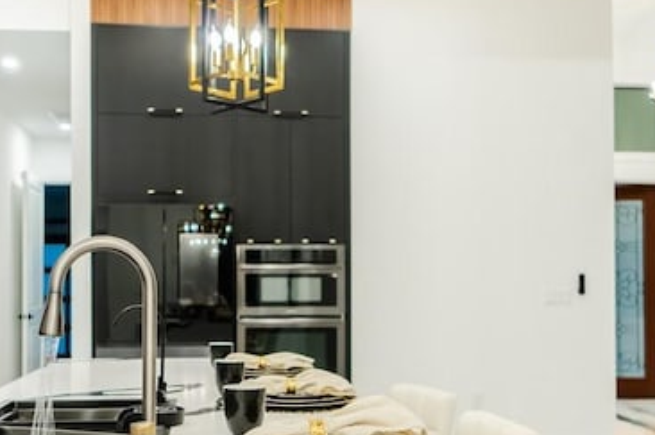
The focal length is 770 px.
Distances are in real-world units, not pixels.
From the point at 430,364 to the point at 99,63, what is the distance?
2.86m

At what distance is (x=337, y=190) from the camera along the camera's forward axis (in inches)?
189

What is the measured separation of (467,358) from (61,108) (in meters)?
4.21

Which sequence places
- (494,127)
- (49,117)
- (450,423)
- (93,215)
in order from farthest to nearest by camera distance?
(49,117)
(494,127)
(93,215)
(450,423)

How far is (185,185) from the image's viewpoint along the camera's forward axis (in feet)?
15.3

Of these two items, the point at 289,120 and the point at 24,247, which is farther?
the point at 24,247

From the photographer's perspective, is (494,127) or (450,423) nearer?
(450,423)

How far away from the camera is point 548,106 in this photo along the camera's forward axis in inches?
215

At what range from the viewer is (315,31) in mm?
4906

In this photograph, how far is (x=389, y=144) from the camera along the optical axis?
527 centimetres

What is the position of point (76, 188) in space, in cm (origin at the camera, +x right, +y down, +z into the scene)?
(-157, -18, 473)

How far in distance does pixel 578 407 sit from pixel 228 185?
2818 millimetres

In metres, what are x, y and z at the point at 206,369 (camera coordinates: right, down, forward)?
(-0.39, 0.50, 2.47)

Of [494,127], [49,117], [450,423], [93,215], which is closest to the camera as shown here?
[450,423]

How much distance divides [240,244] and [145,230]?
57 centimetres

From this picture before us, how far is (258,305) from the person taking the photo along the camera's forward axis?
4538 millimetres

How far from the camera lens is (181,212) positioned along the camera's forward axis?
455 cm

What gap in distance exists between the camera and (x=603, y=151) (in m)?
5.47

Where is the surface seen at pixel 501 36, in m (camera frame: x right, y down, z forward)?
(1.17, -1.22, 5.45)

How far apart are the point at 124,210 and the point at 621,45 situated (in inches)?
215

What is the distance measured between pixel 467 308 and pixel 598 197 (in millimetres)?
1190

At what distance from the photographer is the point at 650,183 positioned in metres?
7.85
